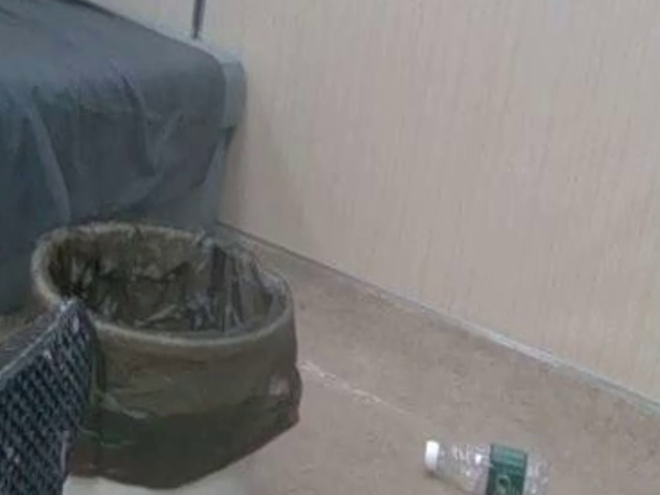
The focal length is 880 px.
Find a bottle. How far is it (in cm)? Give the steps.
Pixel: (501, 474)
Endpoints: (431, 441), (543, 494)
Size in the image = √((543 - 431)² + (494 - 441)²) = 124 px
Physical size ≈ 17.3 cm
Distance from the camera = focal length × physical size / size in the image = 880 × 17.3 / 124 = 122.8 cm
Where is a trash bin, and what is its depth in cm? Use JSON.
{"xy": [196, 384], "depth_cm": 78.6}
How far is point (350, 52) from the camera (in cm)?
180.6
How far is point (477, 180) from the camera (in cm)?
176.9
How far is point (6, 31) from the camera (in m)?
1.452
